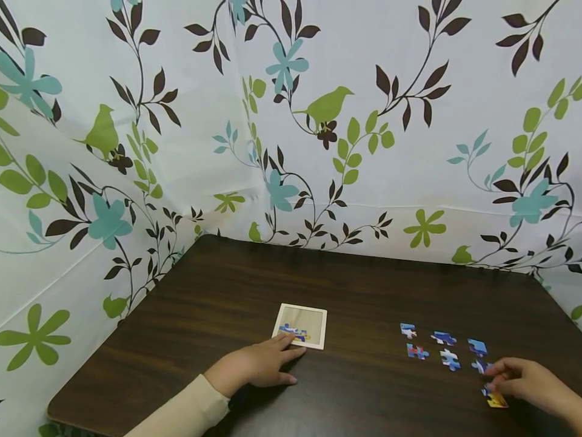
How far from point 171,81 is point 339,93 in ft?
1.06

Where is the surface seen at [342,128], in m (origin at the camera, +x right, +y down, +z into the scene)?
(0.105, -0.204, 0.572)

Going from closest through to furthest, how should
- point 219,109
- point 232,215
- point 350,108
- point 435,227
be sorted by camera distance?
point 350,108 → point 219,109 → point 435,227 → point 232,215

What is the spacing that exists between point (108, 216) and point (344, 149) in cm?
48.8

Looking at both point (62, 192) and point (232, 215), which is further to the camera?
point (232, 215)

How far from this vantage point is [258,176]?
0.75m

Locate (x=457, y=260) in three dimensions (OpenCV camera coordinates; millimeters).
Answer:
(460, 129, 783)

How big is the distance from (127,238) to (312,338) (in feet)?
1.49

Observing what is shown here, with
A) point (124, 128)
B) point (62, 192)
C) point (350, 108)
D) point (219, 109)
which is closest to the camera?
point (62, 192)

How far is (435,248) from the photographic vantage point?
753mm

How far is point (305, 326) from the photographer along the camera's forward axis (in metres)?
0.62

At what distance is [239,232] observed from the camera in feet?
2.87

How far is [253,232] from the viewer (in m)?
0.83

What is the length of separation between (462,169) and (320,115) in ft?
1.07

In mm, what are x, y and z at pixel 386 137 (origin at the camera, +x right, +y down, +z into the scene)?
(194, -184, 574)

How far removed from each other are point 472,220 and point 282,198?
0.46 m

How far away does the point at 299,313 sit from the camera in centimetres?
65.1

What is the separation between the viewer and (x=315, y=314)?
0.65m

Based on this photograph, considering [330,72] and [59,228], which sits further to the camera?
[330,72]

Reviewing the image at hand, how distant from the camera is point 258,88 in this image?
0.54m

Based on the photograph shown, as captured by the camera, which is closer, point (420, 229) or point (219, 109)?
point (219, 109)

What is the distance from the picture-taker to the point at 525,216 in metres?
0.65

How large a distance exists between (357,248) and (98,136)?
65.0cm
